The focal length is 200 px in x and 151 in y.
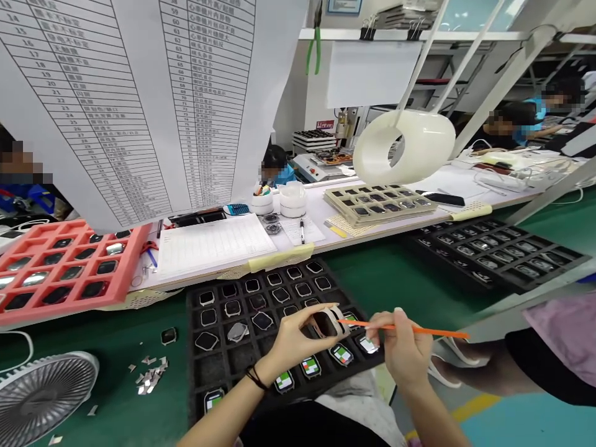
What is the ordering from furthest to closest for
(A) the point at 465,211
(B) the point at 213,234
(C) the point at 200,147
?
(A) the point at 465,211, (B) the point at 213,234, (C) the point at 200,147

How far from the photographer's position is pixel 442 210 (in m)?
0.714

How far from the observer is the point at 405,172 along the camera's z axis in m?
0.278

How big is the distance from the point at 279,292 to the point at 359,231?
0.342 metres

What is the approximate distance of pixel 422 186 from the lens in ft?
2.844

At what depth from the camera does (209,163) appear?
239 millimetres

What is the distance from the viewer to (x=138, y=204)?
21.5cm

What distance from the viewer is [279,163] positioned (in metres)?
1.056

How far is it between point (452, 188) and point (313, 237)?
696 millimetres

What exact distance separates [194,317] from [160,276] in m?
0.174

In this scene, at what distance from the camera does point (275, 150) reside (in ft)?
3.333

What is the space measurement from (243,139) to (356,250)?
0.663 m

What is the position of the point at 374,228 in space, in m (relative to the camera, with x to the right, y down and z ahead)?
(0.237, 0.021, 0.641)

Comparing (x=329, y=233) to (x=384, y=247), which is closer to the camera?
(x=329, y=233)

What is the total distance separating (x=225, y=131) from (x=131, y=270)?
0.490m

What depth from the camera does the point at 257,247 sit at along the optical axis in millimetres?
542

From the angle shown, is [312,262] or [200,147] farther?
[312,262]

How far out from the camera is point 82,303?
364 millimetres

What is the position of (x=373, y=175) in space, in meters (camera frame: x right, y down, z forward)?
(0.117, -0.099, 0.319)

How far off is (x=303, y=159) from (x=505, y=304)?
1.341 m

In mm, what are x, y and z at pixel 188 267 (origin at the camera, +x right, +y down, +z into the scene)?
(-274, 148, 472)

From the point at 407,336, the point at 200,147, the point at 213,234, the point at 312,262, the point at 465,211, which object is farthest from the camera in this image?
the point at 465,211
